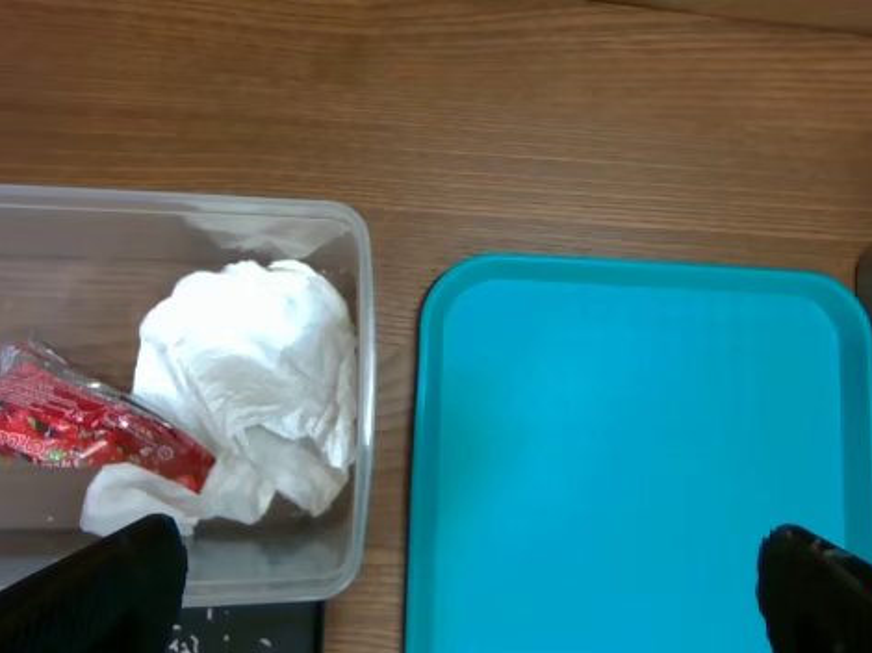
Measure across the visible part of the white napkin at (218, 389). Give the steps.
True size ~ 13.9 cm
Opposite edges: (218, 273), (218, 516)
Size in pixels = 516 - 273 = 243 px
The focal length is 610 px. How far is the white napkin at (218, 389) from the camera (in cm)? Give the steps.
Depth = focal length * true size / size in pixels = 610 * 13.9 / 243 = 34.9 cm
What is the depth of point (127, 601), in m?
0.080
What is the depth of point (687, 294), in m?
0.409
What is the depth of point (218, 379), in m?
0.340
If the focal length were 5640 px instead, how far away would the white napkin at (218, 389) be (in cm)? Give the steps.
Depth = focal length * true size / size in pixels = 5640 * 13.9 / 243 = 322.6 cm
